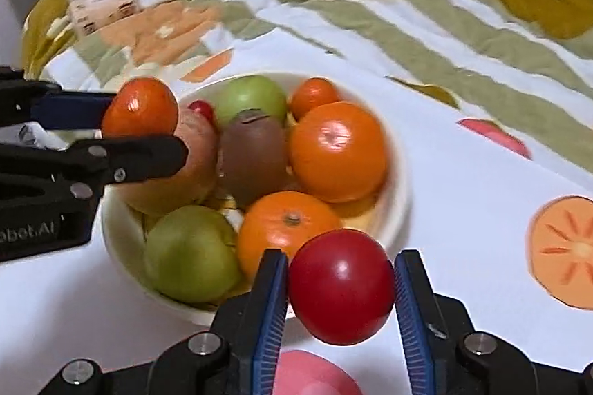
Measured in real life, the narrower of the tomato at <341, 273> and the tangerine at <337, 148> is the tomato.
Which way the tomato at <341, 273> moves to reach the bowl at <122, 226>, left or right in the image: left.
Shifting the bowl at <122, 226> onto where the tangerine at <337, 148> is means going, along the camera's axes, 0.140 m right, 0.050 m up and 0.007 m back.
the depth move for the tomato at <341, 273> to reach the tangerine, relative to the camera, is farther
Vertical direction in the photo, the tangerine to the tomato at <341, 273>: down.
